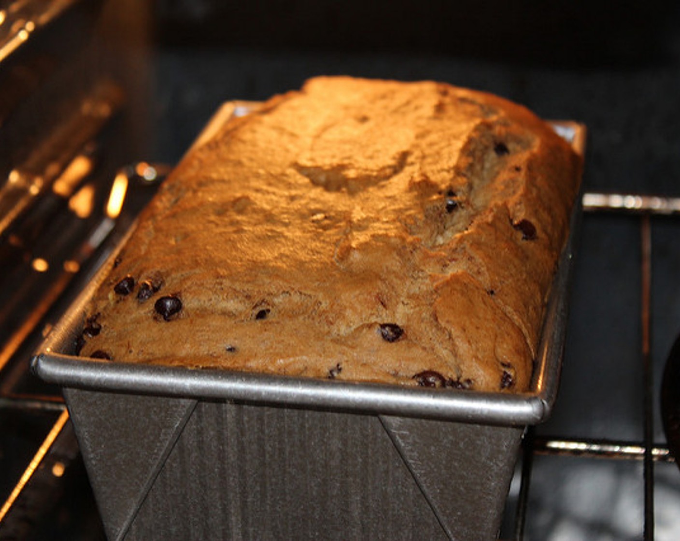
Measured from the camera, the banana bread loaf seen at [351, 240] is 0.40m away.
